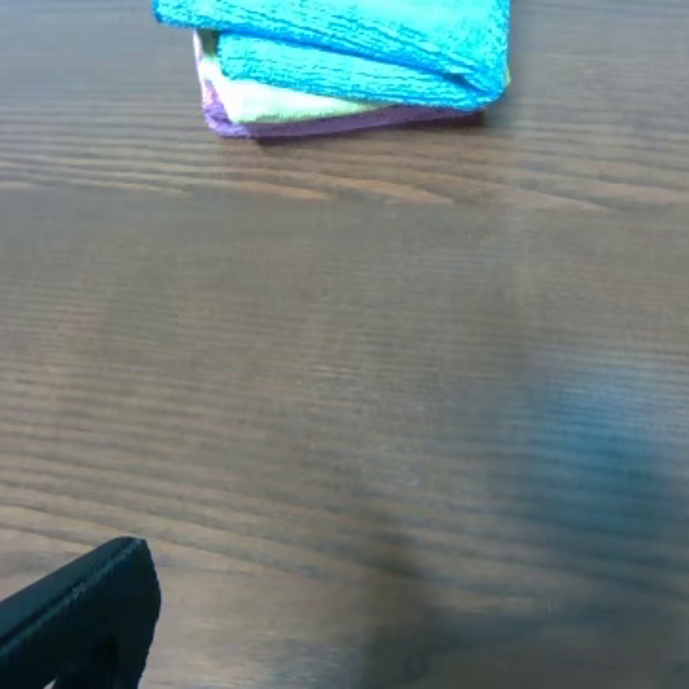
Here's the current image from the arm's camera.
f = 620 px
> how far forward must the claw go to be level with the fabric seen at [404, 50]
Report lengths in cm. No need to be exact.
24
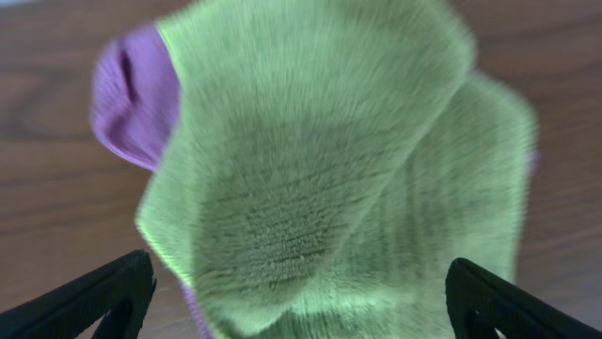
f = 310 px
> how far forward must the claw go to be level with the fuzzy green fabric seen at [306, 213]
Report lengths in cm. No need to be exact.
5
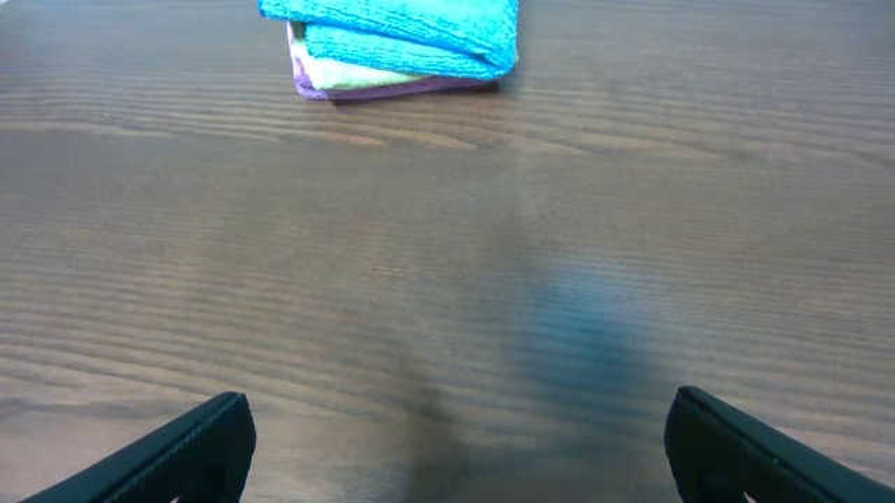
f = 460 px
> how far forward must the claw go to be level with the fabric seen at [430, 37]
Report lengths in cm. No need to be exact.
24
